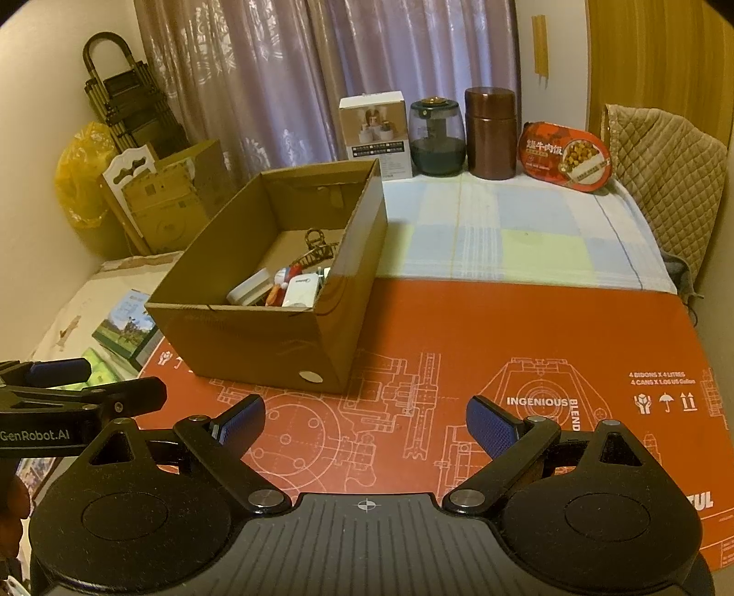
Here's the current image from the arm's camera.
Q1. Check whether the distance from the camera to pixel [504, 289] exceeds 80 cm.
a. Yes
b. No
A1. b

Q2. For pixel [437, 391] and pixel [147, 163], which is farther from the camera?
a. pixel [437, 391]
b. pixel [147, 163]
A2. b

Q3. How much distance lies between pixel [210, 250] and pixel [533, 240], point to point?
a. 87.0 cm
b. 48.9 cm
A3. b

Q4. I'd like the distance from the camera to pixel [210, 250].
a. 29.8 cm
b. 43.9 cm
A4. b

